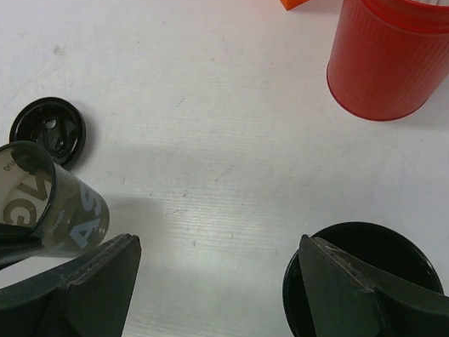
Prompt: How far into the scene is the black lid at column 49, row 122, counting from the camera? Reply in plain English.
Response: 0.387 m, roughly.

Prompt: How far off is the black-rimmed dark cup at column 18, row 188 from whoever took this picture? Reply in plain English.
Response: Roughly 0.268 m from the viewpoint.

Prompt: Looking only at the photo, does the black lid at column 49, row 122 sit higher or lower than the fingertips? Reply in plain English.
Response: In the photo, the black lid at column 49, row 122 appears higher than the fingertips.

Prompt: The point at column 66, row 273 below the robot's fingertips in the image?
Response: Yes.

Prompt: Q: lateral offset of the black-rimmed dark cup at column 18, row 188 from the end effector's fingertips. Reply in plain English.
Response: Something like 0.160 m to the left.

